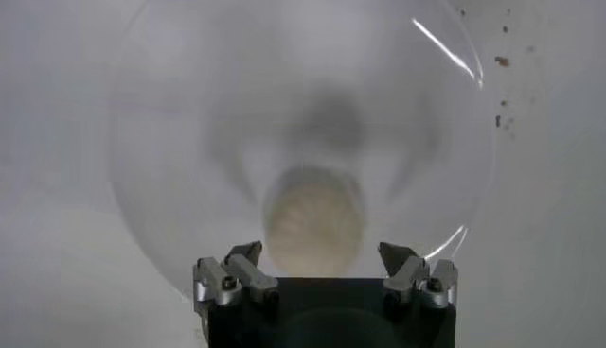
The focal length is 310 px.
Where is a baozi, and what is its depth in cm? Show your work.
Pixel: (314, 223)
Edges: (268, 226), (363, 226)
Span in the image = 363 - 268 = 95 px
True span: about 8.5 cm
Depth = focal length * true span / span in the image = 310 * 8.5 / 95 = 27.7 cm
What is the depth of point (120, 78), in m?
0.243
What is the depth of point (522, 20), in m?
0.288
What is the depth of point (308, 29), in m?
0.263
